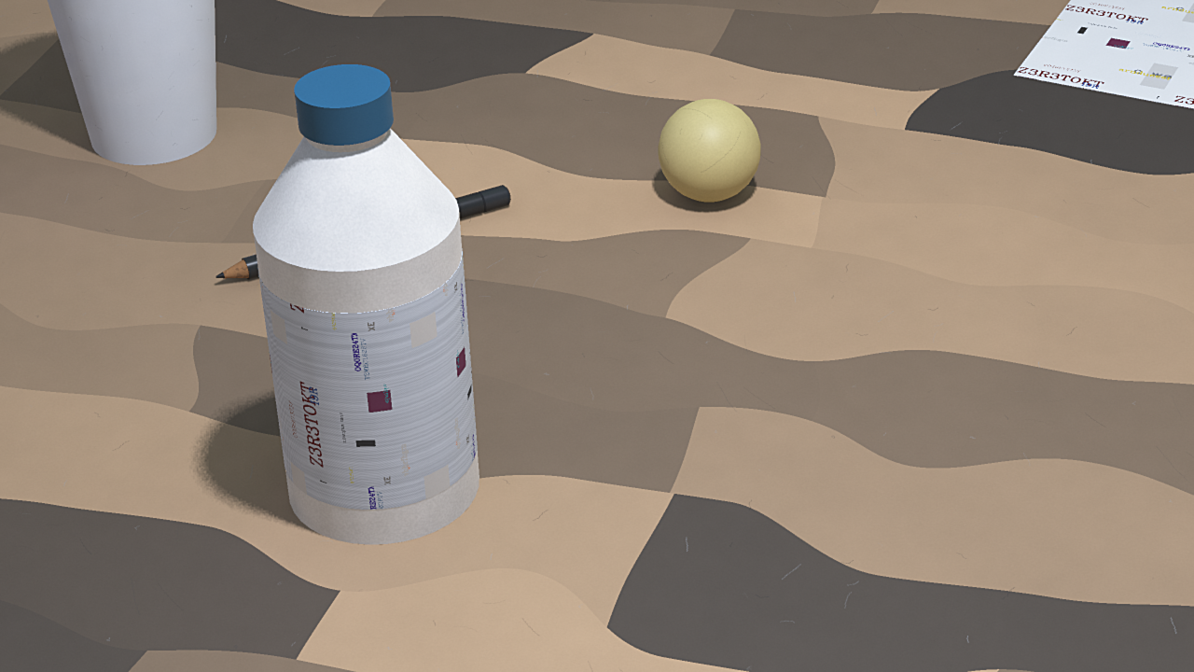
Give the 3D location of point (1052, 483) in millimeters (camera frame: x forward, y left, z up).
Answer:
(778, -157, -51)

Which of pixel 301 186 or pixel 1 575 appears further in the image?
pixel 1 575

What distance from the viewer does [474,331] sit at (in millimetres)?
871

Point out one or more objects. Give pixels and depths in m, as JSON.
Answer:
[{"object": "ball", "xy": [709, 150], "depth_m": 0.920}]

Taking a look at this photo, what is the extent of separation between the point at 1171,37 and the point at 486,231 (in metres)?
0.355

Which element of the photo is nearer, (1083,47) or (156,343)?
(156,343)

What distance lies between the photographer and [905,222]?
0.929 m

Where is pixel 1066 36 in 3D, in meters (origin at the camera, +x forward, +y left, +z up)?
(1.067, -0.222, 0.141)

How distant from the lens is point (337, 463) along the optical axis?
0.746 metres

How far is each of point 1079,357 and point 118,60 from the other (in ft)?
1.376

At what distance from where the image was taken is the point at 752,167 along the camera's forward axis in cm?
93.1

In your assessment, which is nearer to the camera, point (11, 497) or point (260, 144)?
point (11, 497)

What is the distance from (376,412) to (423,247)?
0.195ft

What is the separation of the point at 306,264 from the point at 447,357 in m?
0.061

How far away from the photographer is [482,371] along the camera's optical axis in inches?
33.38

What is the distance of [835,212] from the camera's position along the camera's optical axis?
93.8 cm

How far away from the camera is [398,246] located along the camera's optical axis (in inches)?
27.81

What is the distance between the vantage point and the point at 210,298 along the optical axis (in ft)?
2.944
